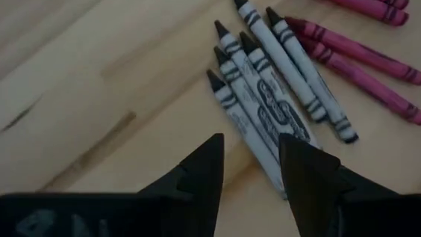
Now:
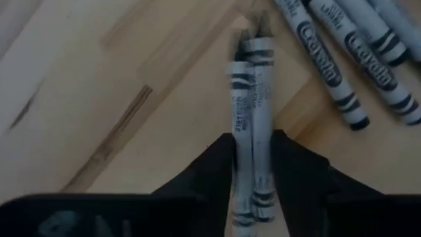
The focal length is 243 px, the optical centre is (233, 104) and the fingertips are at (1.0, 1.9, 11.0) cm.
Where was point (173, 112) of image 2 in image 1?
[149, 136]
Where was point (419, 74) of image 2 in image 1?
[335, 131]
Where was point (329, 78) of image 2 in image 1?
[268, 129]
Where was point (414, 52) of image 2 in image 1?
[330, 116]
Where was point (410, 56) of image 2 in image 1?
[329, 118]
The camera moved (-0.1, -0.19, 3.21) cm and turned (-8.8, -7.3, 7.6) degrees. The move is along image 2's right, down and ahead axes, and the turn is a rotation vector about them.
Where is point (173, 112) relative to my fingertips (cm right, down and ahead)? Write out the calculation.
In image 1: (149, 136)
Lens distortion: small
Without the rotation = (149, 136) rotated by (8.8, 7.3, -7.6) degrees = (185, 106)
Parallax in x = 185 - 173 = 12 px
Pixels from centre = 185 - 233 = -48 px
Depth = (focal length × move right - pixels from centre × move ahead) / parallax = (243 × (-0.1) - (-48) × 3.21) / 12 = (-24.3 - (-154.08)) / 12 = 129.78 / 12 = 10.8 cm
Right of the camera = (x - centre x) × depth / focal length = (173 - 233) × 10.8 / 243 = -2.7 cm
Down from the camera = (y - centre y) × depth / focal length = (112 - 104) × 10.8 / 243 = 0.4 cm
Offset = (right, down, depth) - fingertips = (-2.7, 0.4, 10.8) - (1.0, 1.9, 11.0) = (-3.7, -1.5, -0.2) cm
Between the fingers? maybe
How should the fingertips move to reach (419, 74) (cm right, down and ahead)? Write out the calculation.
In image 1: (335, 131)
Lens distortion: small
Without the rotation = (335, 131) rotated by (8.8, 7.3, -7.6) degrees = (374, 77)
Parallax in x = 374 - 419 = -45 px
Pixels from centre = 374 - 233 = 141 px
Depth = (focal length × move right - pixels from centre × move ahead) / parallax = (243 × (-0.1) - 141 × 3.21) / (-45) = (-24.3 - 452.61) / (-45) = -476.91 / (-45) = 10.6 cm
Right of the camera ≈ 8.3 cm
Down from the camera ≈ -1.3 cm
Offset = (right, down, depth) - fingertips = (8.3, -1.3, 10.6) - (1.0, 1.9, 11.0) = (7.3, -3.2, -0.4) cm
Between the fingers? no
